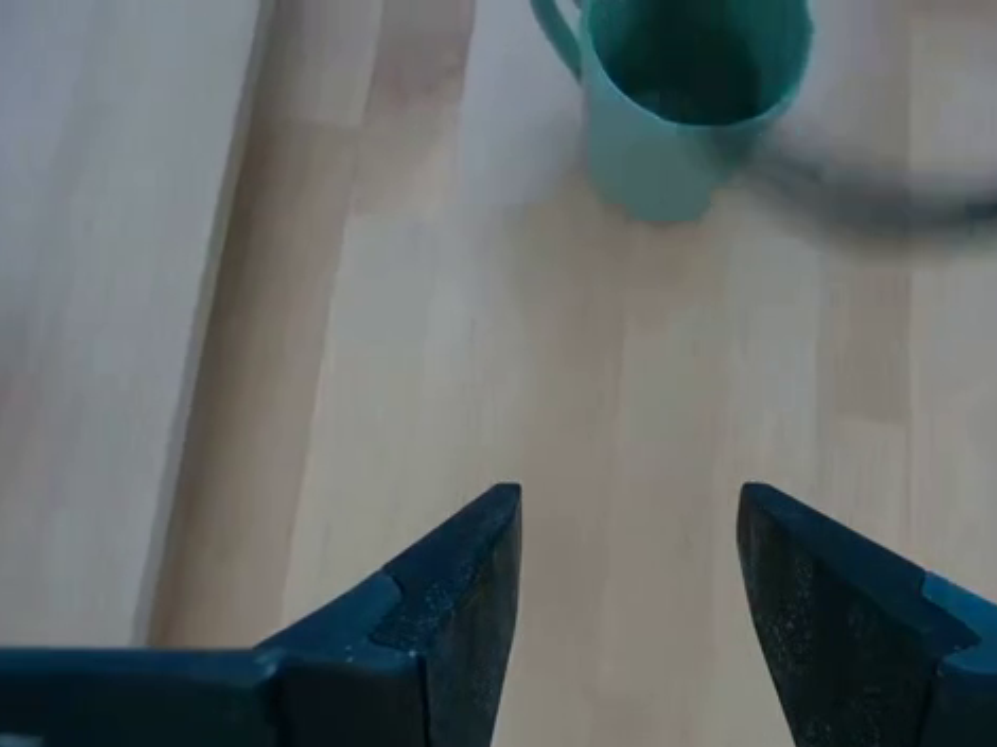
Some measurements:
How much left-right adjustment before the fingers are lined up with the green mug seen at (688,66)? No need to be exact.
5 centimetres right
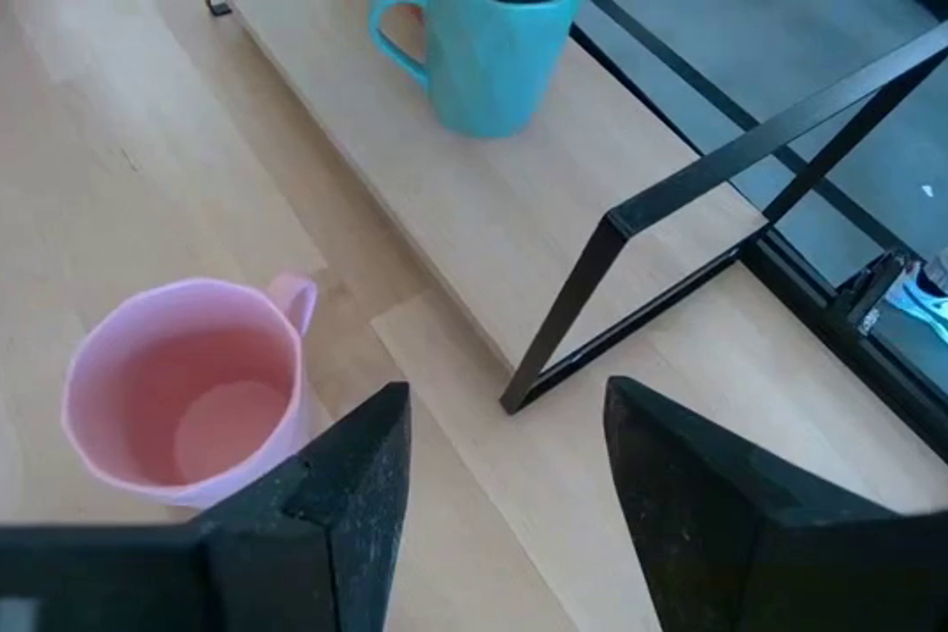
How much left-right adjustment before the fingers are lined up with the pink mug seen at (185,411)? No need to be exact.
15 centimetres left
